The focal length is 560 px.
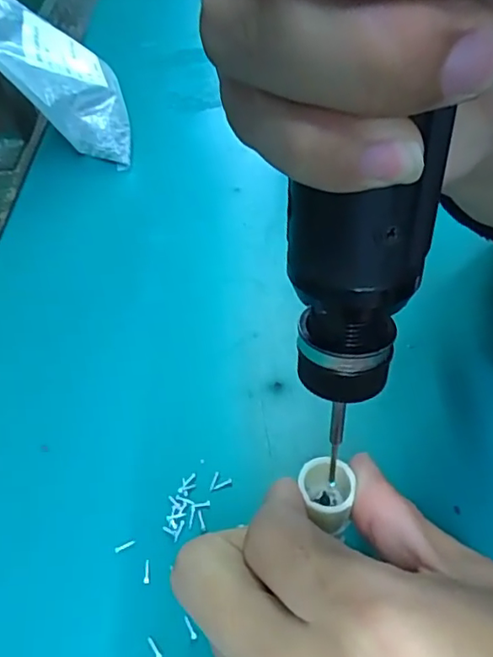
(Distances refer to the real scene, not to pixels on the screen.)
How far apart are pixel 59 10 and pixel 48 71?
283 millimetres

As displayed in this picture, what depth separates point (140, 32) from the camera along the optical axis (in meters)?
0.510

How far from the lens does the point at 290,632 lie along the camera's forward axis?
12.8 cm

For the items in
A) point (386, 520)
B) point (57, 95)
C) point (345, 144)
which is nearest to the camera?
point (345, 144)

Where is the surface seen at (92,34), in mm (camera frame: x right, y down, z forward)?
(-142, -271, 513)

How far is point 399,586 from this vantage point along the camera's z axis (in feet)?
0.407

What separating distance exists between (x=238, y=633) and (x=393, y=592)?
3.8 centimetres

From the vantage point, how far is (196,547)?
15.4cm

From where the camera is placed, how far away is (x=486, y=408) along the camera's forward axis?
0.789 ft

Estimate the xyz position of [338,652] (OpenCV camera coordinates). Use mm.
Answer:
(19, 67, 118)

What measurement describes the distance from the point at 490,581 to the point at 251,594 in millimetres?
61

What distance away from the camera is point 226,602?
0.458 feet

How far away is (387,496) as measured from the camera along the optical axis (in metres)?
0.173

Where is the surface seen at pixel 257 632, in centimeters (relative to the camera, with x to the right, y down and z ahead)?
(0.2, 7.0, 13.2)

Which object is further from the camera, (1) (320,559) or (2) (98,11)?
(2) (98,11)

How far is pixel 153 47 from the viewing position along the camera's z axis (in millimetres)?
493

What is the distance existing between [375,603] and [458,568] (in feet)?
0.133

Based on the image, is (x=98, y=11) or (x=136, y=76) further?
(x=98, y=11)

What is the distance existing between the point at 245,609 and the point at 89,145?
12.70 inches

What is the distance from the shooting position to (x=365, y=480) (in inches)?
7.03

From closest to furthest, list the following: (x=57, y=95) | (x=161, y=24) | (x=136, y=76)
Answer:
(x=57, y=95) < (x=136, y=76) < (x=161, y=24)

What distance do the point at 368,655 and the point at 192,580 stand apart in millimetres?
50

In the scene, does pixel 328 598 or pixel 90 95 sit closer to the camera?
pixel 328 598
